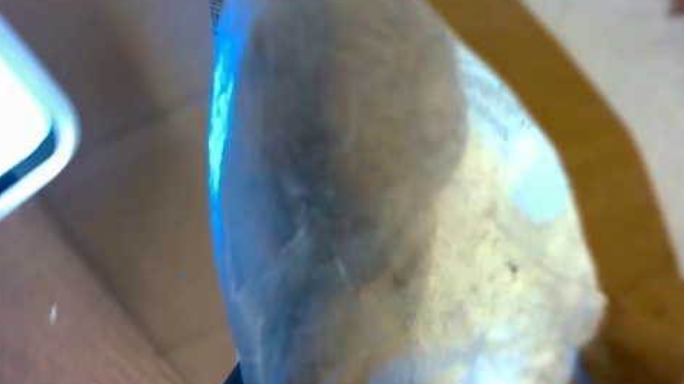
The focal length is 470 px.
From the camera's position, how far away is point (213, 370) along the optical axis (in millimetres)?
358

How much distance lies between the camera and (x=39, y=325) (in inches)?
10.15

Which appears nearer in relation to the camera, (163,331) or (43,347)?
(43,347)

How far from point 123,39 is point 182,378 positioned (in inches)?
8.93

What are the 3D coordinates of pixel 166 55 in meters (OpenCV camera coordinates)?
(-0.094, -0.073, 0.251)

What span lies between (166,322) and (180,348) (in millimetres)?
22

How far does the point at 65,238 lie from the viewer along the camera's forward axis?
28.8cm

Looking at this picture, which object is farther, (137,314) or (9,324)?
(137,314)

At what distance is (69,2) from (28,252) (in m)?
0.14

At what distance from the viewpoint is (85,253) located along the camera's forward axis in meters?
0.30

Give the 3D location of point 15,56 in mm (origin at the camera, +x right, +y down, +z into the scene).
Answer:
(-131, -55, 191)

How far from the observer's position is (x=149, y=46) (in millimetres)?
250

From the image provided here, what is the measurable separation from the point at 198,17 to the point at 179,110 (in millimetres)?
53

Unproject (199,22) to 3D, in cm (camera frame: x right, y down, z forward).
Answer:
(-7.3, -8.8, 24.0)

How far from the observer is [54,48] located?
0.26m

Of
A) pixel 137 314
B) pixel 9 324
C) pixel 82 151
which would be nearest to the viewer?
pixel 9 324

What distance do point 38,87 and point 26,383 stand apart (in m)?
0.15

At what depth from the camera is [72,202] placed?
300mm

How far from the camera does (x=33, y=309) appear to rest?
0.26 m

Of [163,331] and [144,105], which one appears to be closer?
[144,105]

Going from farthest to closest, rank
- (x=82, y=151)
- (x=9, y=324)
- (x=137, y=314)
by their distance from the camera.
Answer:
(x=137, y=314) > (x=82, y=151) > (x=9, y=324)

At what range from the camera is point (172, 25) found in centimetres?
24.3

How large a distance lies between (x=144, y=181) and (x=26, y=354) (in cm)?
10.6
